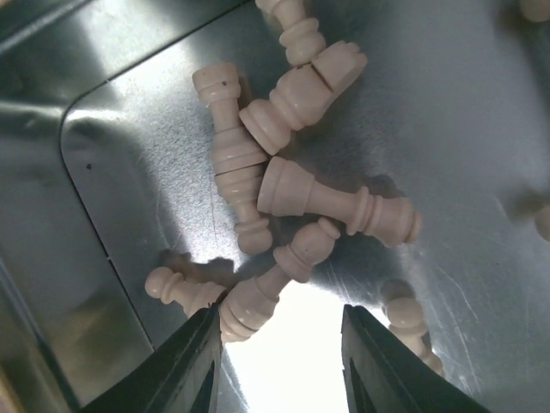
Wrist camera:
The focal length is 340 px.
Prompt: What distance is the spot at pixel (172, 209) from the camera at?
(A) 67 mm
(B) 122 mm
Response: (B) 122 mm

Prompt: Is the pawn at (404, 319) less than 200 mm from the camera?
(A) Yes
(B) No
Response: (A) Yes

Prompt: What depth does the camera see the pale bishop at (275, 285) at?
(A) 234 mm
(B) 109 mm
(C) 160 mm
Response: (B) 109 mm

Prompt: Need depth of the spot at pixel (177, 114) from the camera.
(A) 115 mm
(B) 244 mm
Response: (A) 115 mm

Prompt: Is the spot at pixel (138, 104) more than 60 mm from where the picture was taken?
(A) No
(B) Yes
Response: (B) Yes

